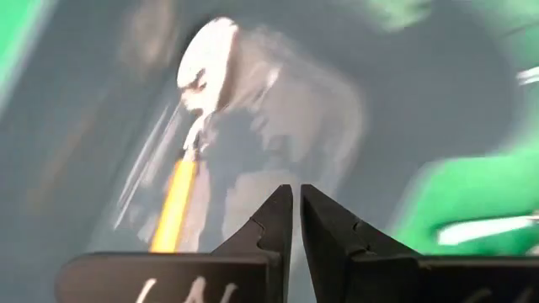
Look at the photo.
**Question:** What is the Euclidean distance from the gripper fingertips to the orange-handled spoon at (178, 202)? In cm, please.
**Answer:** 12.5

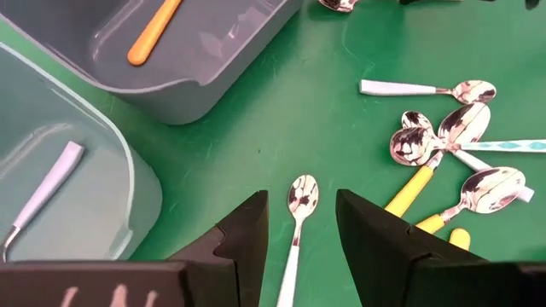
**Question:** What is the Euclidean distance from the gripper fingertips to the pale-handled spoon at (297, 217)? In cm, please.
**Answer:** 16.8

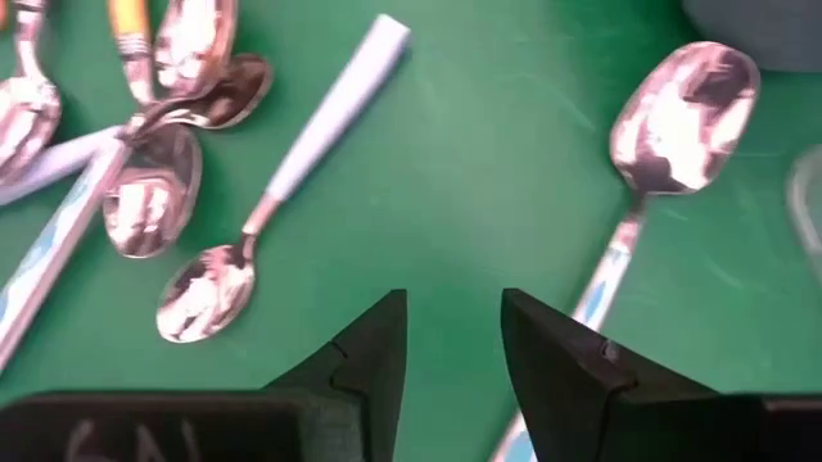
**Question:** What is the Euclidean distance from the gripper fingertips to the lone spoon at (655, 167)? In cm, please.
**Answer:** 10.3

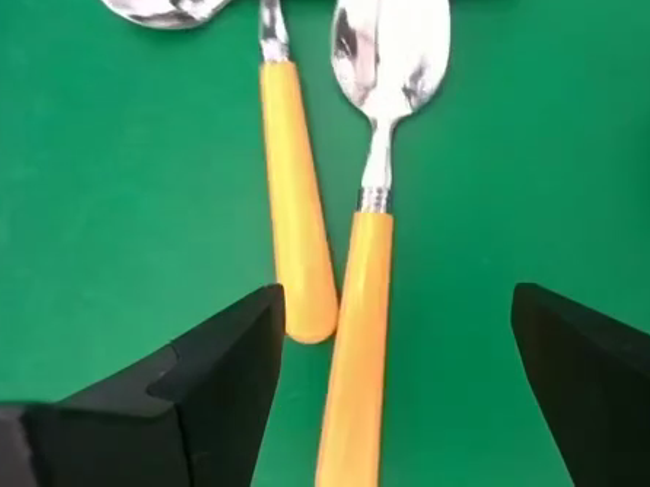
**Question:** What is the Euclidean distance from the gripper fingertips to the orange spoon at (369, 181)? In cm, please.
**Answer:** 6.3

